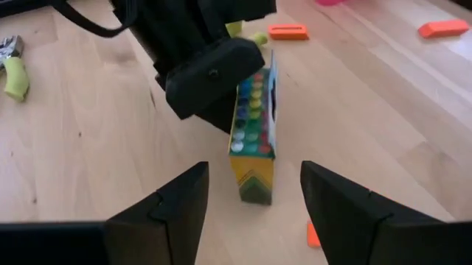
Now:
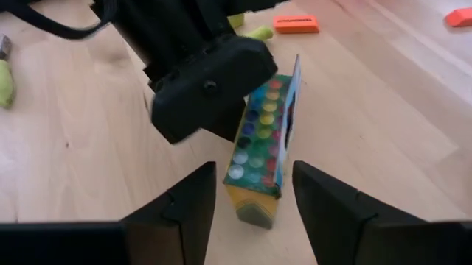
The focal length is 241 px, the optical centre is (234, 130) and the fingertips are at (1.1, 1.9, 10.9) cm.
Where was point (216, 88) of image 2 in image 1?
[217, 75]
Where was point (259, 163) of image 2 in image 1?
[254, 136]
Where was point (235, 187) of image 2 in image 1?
[238, 157]
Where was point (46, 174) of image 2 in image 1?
[61, 161]
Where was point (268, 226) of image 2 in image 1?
[268, 202]
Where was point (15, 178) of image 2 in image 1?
[31, 164]
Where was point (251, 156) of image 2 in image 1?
[247, 133]
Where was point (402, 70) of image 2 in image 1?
[380, 74]
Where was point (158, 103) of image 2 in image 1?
[172, 85]
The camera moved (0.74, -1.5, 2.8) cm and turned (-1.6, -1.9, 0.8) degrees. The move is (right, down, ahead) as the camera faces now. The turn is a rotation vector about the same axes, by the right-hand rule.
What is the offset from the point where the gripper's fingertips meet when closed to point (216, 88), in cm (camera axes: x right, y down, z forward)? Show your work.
Match in image 1: (217, 75)
Lens distortion: small
Corrected for the turn = (217, 75) rotated by (1.6, 1.9, -0.8) degrees = (224, 68)
Shift in y = 68 - 88 = -20 px
Pixels from centre = 68 - 130 = -62 px
Depth = (focal length · move down - pixels from centre · move ahead) / shift = (241 · (-1.5) - (-62) · 2.8) / (-20) = (-361.5 - (-173.6)) / (-20) = -187.9 / (-20) = 9.4 cm
Right of the camera = (x - centre x) · depth / focal length = (216 - 234) · 9.4 / 241 = -0.7 cm
Down from the camera = (y - centre y) · depth / focal length = (88 - 130) · 9.4 / 241 = -1.6 cm
Offset = (right, down, depth) - fingertips = (-0.7, -1.6, 9.4) - (1.1, 1.9, 10.9) = (-1.8, -3.5, -1.5) cm
Is that point where the fingertips would close? no
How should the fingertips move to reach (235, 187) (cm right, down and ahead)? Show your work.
Match in image 1: (238, 157)
Lens distortion: small
Corrected for the turn = (238, 157) rotated by (1.6, 1.9, -0.8) degrees = (246, 150)
Shift in y = 150 - 187 = -37 px
Pixels from centre = 150 - 130 = 20 px
Depth = (focal length · move down - pixels from centre · move ahead) / shift = (241 · (-1.5) - 20 · 2.8) / (-37) = (-361.5 - 56) / (-37) = -417.5 / (-37) = 11.3 cm
Right of the camera = (x - centre x) · depth / focal length = (235 - 234) · 11.3 / 241 = 0.0 cm
Down from the camera = (y - centre y) · depth / focal length = (187 - 130) · 11.3 / 241 = 2.7 cm
Offset = (right, down, depth) - fingertips = (0.0, 2.7, 11.3) - (1.1, 1.9, 10.9) = (-1.1, 0.8, 0.4) cm
Is that point where the fingertips would close? yes
